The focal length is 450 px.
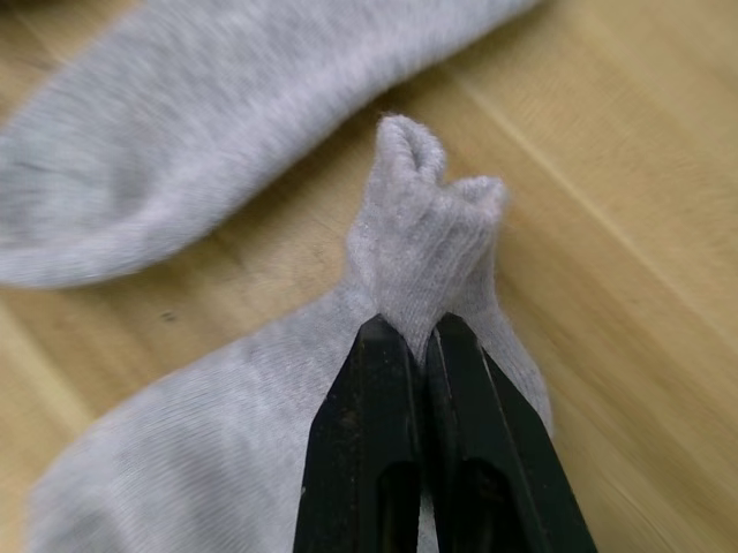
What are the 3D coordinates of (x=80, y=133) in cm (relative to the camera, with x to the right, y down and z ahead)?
(-7.8, -3.9, 12.1)

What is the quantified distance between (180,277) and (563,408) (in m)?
0.114

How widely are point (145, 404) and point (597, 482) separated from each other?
121 mm

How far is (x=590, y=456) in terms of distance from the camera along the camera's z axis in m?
0.122

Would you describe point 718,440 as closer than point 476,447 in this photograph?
No

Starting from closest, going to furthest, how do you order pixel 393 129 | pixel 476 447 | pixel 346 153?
1. pixel 476 447
2. pixel 393 129
3. pixel 346 153

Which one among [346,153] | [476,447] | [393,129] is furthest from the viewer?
[346,153]

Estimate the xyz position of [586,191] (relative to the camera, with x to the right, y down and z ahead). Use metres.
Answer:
(0.064, -0.025, 0.132)

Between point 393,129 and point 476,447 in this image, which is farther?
point 393,129

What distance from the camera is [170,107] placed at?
119 millimetres

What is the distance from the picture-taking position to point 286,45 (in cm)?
11.8

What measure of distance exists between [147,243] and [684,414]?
0.489 feet

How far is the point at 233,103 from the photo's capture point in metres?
0.116

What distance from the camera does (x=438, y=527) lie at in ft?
0.222

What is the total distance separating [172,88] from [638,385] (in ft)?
0.496

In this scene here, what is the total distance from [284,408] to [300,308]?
0.078ft

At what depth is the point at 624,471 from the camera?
12.2cm

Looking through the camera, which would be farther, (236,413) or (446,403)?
(236,413)

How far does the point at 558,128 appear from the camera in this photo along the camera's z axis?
0.438 feet

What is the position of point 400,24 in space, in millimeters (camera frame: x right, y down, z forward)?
(8, -66, 118)

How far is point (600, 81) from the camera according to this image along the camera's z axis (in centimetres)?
13.4

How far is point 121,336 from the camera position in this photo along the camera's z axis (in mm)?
133

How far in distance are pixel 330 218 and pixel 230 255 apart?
0.030 metres
